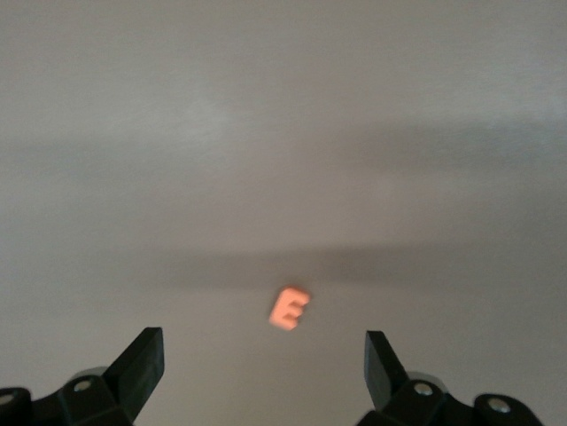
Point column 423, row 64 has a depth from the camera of 226 millimetres.
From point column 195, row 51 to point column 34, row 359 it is 302 millimetres.
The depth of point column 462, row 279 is 255 millimetres.
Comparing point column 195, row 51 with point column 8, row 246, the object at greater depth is point column 8, row 246.
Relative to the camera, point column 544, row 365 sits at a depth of 263 millimetres.
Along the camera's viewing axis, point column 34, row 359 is 308 millimetres out.
